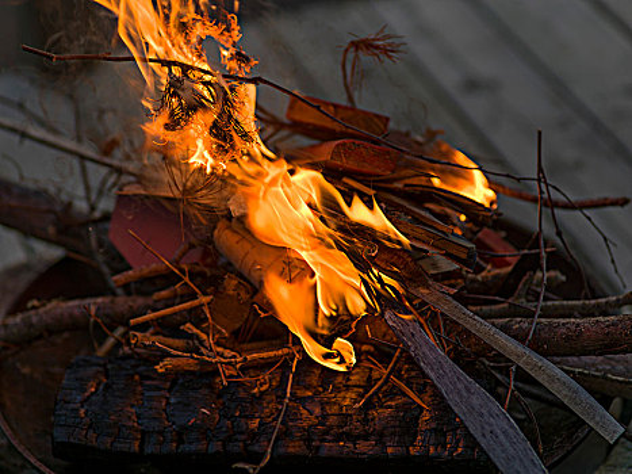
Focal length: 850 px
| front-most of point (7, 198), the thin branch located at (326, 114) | thin branch located at (326, 114) |
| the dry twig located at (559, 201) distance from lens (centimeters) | 83 |
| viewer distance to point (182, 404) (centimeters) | 65 |
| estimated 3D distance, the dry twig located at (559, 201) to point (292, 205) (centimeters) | 31 |
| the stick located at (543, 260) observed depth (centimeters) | 64 |
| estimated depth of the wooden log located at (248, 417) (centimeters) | 64 |
